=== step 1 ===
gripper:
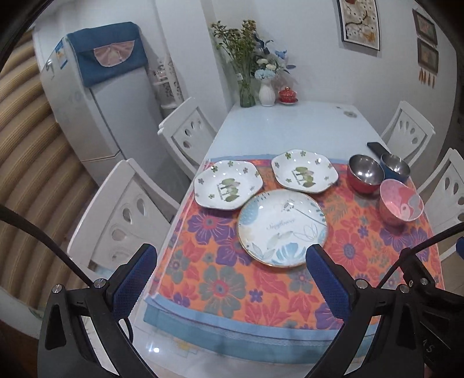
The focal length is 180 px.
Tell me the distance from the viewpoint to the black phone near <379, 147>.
51.7 centimetres
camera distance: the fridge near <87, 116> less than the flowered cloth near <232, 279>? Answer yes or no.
no
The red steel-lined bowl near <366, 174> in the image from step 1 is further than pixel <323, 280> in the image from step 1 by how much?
32.7 centimetres
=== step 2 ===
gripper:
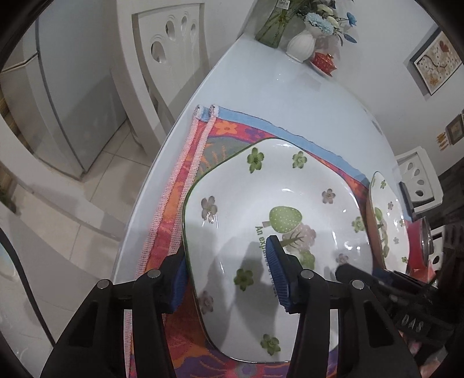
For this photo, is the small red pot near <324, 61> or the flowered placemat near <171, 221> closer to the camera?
the flowered placemat
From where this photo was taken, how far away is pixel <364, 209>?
22.4 centimetres
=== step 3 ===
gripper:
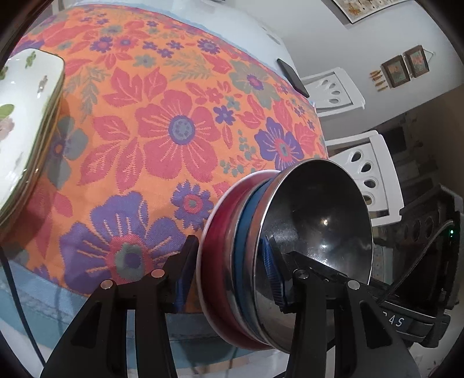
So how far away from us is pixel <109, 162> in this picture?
12.2 centimetres
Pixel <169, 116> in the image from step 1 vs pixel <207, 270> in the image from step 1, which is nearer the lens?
pixel <207, 270> in the image from step 1
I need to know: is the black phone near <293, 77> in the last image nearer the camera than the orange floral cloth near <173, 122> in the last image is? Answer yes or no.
no
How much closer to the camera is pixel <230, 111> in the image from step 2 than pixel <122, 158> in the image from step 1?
69.0 centimetres
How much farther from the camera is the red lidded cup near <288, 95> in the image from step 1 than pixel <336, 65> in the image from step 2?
31.6 centimetres
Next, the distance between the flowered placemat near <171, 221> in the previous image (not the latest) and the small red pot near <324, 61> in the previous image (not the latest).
74.0 centimetres
